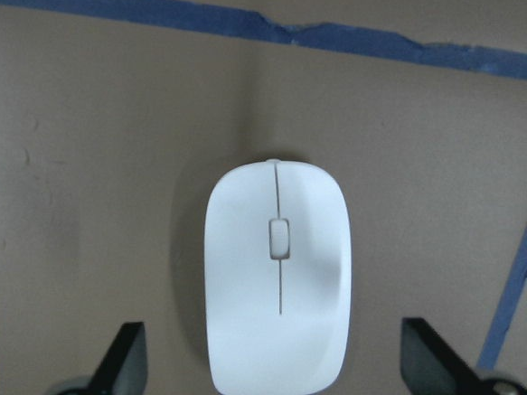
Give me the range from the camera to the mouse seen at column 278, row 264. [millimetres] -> 160
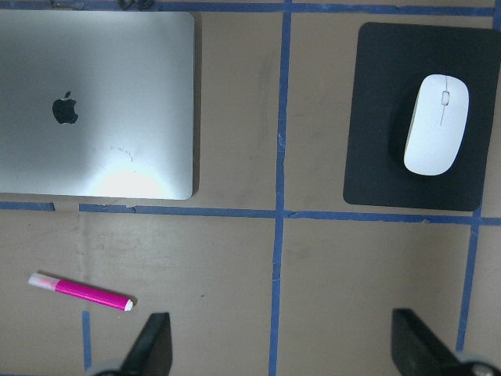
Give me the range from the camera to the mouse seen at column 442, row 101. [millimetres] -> 399
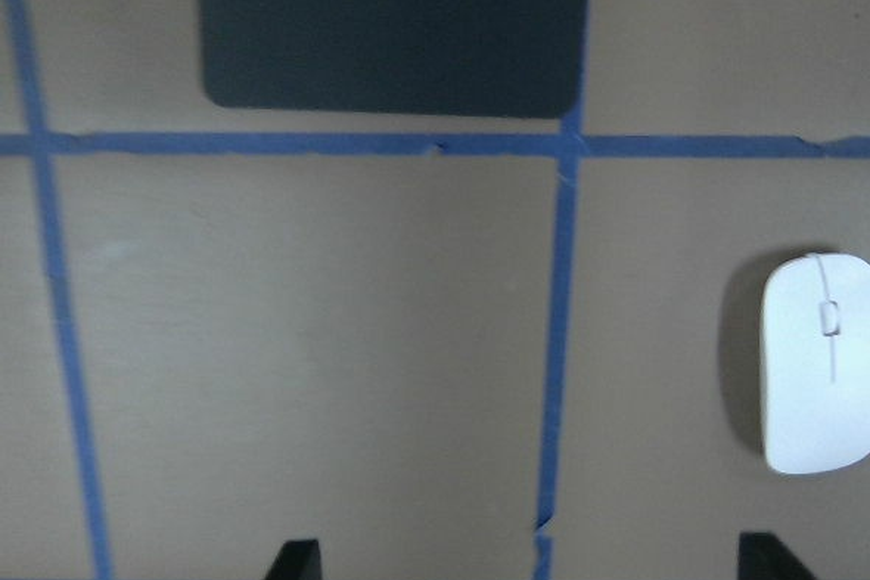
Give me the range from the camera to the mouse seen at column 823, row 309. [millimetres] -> 311
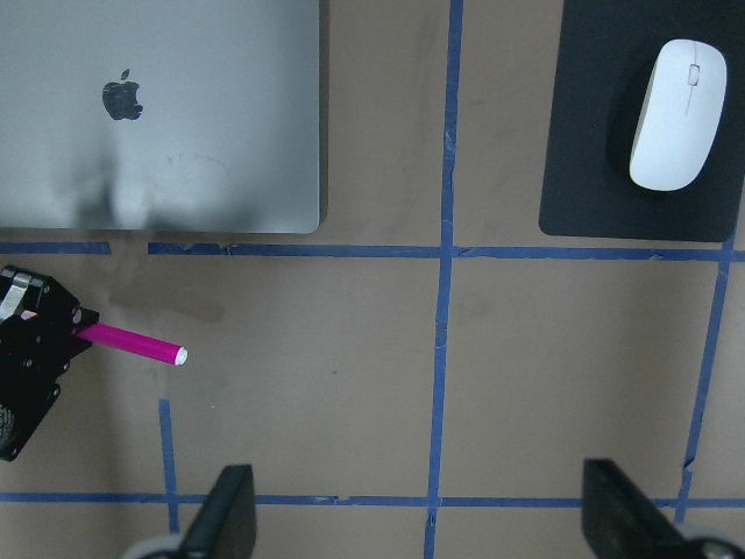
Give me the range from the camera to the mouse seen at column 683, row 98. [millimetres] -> 405
